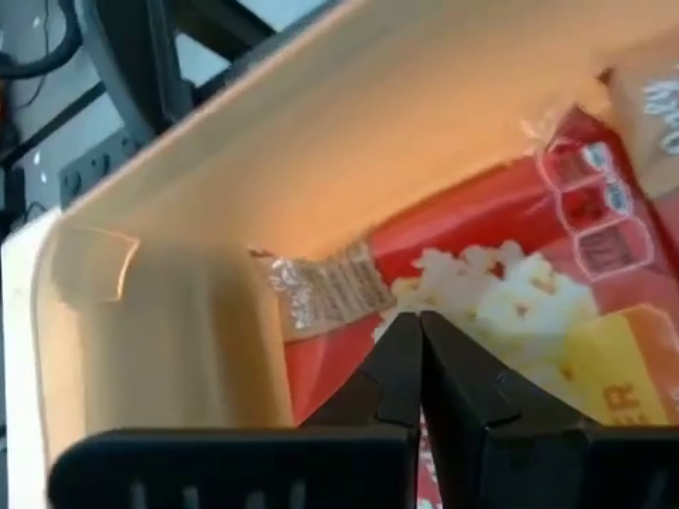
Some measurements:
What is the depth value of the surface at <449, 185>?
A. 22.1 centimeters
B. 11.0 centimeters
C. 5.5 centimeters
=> B
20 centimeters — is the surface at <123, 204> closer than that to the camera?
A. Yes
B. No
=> A
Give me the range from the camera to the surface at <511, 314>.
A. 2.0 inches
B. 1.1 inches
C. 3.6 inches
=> C
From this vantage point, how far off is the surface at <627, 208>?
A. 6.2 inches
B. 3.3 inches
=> B
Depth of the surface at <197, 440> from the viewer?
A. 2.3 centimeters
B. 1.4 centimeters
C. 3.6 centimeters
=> C
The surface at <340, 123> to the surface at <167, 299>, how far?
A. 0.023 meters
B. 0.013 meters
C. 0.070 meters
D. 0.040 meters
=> C
